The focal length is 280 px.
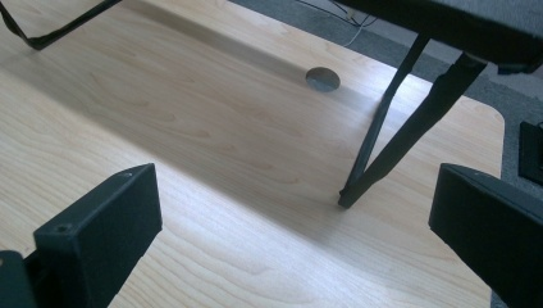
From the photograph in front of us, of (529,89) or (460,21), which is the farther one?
(529,89)

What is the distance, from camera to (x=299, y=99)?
14.19 inches

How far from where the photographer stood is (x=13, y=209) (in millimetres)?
265

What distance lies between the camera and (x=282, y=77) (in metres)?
0.377

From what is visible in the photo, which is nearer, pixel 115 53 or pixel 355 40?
pixel 115 53

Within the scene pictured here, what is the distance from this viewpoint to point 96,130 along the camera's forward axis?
0.314 m

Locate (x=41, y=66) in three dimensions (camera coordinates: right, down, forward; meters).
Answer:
(-0.293, -0.114, 0.354)

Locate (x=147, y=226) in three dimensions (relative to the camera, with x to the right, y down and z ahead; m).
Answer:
(-0.037, 0.022, 0.084)

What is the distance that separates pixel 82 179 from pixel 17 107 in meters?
0.135

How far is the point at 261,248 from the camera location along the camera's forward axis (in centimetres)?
26.4

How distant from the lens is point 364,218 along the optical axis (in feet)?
0.944

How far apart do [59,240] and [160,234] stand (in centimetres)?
22.7

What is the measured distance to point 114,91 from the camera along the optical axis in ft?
1.122

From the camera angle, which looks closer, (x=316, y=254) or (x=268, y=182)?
(x=316, y=254)

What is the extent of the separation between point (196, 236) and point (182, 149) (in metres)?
0.099

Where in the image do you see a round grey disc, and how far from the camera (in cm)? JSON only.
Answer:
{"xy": [323, 78], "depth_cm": 38.3}

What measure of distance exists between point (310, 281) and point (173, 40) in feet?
1.179

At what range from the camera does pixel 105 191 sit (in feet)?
0.232
